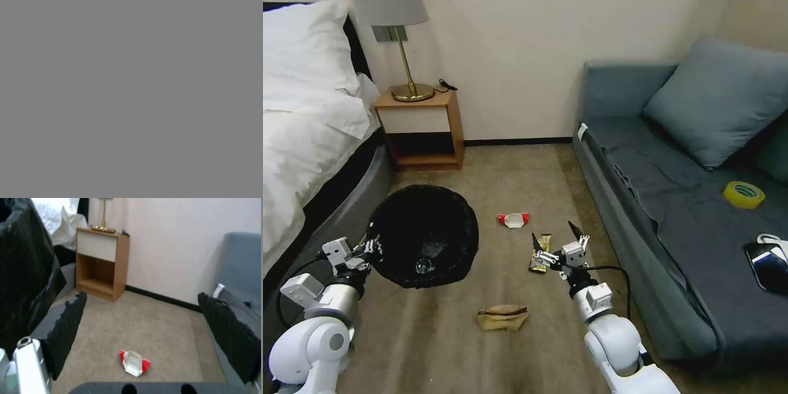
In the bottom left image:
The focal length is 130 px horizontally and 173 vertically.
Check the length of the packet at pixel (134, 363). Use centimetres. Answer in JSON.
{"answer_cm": 14}

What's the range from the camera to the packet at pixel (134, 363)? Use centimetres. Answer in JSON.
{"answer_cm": 63}

